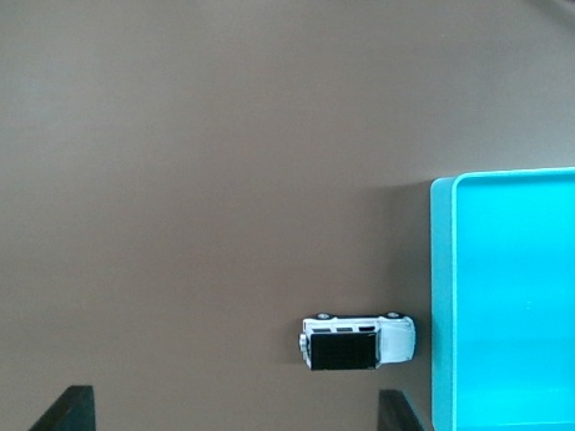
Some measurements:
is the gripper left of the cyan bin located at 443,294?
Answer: yes
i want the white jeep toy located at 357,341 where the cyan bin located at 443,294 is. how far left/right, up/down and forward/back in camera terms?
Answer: right 9 centimetres, up 5 centimetres and back 2 centimetres
